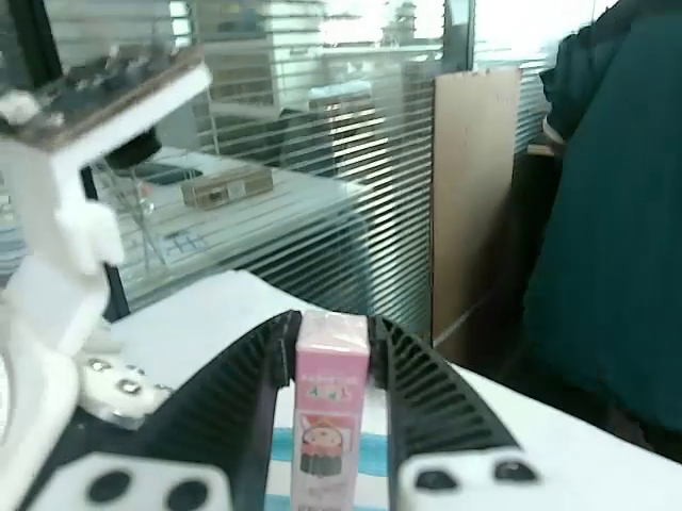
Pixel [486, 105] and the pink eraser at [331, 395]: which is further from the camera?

Pixel [486, 105], by depth.

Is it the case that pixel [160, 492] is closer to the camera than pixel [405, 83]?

Yes

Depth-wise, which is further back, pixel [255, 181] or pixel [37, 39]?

Looks like pixel [255, 181].

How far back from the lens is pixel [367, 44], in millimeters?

Maybe 964 mm.

